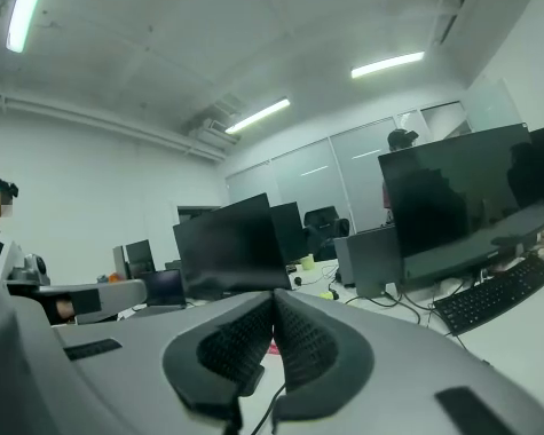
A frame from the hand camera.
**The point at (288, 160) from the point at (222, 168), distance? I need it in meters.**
1.724 m.

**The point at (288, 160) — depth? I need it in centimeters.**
346.8 cm.

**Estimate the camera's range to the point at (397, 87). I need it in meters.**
2.467 m.

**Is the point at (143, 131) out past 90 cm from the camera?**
Yep.

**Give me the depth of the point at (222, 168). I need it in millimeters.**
4164 mm.

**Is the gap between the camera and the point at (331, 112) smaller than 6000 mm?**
Yep.

